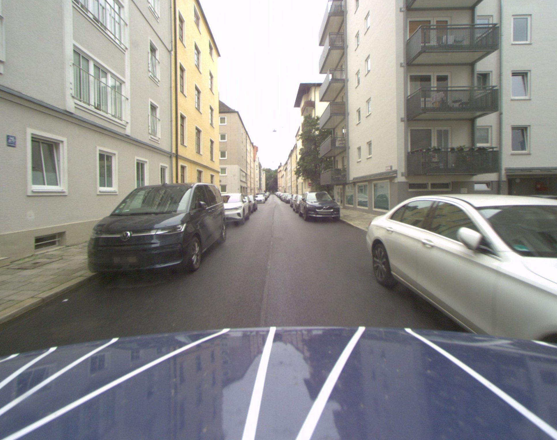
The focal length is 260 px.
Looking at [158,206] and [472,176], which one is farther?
[472,176]

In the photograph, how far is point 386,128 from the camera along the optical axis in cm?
1408

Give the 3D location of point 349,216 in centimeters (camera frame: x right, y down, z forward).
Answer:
(452, -30, 1701)

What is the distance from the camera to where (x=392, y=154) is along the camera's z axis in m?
13.7

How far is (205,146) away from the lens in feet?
71.2

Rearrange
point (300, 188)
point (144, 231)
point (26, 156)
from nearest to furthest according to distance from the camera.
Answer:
point (144, 231) → point (26, 156) → point (300, 188)

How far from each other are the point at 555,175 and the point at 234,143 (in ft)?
119

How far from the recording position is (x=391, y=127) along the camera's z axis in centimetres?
1358

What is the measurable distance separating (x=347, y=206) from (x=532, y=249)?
19.4m

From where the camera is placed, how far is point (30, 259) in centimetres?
620

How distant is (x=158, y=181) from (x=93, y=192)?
4734mm

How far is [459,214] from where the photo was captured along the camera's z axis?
303 cm

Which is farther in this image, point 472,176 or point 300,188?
point 300,188

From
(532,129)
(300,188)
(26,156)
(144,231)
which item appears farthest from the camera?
(300,188)

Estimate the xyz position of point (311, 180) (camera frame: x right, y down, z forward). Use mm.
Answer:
(5287, -6531, 43048)

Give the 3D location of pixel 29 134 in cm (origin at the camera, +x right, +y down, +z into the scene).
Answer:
(-595, -203, 598)

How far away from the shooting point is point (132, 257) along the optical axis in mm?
4480

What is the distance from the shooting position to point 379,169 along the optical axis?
15.4m

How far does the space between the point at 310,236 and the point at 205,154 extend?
15336 mm

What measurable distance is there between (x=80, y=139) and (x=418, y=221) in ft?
30.1

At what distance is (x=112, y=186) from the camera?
9.32 m

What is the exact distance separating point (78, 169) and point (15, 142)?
1.94 metres

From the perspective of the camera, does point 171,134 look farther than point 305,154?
No
